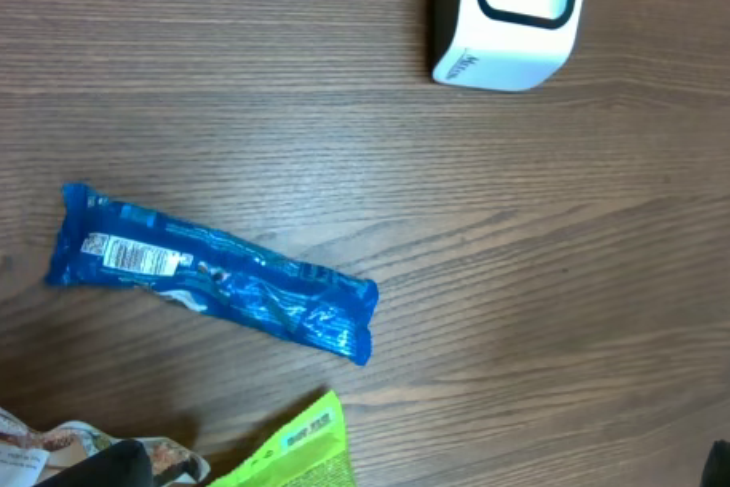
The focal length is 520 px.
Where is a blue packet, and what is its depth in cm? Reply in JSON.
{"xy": [130, 246], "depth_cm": 28.6}
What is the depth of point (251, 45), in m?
0.33
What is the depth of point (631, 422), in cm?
46.7
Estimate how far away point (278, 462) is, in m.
0.33
